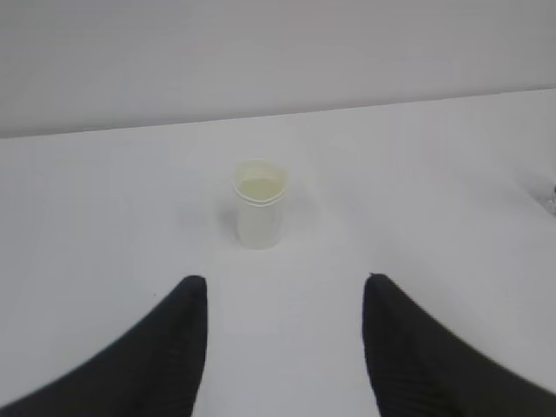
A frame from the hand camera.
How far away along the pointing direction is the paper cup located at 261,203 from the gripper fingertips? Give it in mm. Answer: 325 mm
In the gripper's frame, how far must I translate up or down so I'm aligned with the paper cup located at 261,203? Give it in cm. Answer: 10.2 cm down
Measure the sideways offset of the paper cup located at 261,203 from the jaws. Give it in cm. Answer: 2.3 cm left
